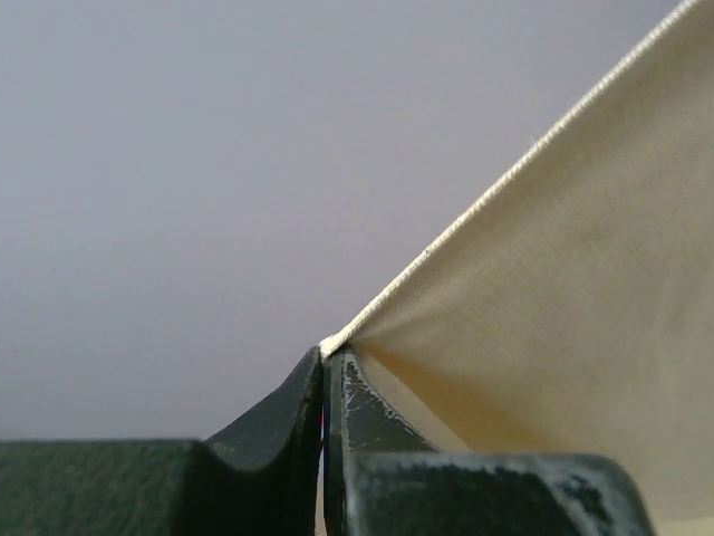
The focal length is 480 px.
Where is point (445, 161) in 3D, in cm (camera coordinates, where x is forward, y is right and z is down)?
(70.9, 13.1, -15.7)

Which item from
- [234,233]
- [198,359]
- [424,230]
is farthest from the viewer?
[424,230]

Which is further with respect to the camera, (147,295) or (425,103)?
(425,103)

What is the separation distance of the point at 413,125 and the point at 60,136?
0.428 meters

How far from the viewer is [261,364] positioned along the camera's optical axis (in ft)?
2.361

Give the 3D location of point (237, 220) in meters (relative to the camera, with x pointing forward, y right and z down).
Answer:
(0.617, -0.154, -0.061)

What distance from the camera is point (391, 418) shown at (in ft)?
0.301

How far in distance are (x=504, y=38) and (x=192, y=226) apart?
1.627ft

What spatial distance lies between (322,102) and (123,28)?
0.231 meters

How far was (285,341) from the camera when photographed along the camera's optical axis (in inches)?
28.35

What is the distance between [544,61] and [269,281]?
0.519 metres

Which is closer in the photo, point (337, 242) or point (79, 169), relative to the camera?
point (79, 169)

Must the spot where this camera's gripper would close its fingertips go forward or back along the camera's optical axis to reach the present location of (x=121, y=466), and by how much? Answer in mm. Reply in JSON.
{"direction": "back", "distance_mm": 115}

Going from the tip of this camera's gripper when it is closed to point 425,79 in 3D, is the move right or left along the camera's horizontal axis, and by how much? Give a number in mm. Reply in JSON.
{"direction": "right", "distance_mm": 100}

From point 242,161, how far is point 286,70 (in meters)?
0.119

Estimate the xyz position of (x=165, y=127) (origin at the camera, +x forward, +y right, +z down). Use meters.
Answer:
(0.544, -0.218, -0.159)

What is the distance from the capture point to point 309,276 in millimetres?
693

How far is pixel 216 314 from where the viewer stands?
65.8 centimetres

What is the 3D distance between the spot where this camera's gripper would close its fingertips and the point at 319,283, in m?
0.558

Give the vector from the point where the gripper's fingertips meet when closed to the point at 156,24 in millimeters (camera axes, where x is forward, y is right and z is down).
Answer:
(358, -205, -285)

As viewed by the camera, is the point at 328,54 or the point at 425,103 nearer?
the point at 328,54

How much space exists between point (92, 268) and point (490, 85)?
1.917 ft

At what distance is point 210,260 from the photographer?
62.4cm

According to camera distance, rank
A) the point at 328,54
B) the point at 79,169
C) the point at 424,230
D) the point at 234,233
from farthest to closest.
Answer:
1. the point at 424,230
2. the point at 234,233
3. the point at 328,54
4. the point at 79,169

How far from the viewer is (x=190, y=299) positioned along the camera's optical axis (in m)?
0.634

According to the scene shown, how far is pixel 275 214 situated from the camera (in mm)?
635

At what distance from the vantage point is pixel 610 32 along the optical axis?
74.0 cm
